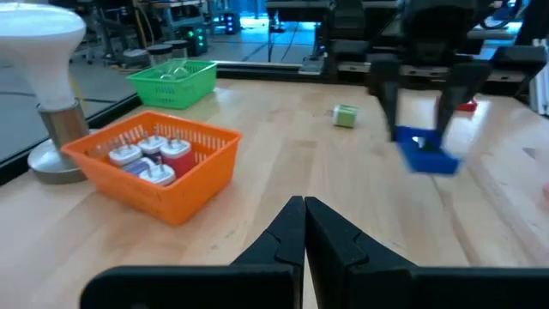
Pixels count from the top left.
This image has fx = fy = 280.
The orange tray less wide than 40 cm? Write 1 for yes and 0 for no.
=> 1
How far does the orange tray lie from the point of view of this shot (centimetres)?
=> 23.5 cm
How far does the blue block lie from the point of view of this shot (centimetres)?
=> 22.4 cm
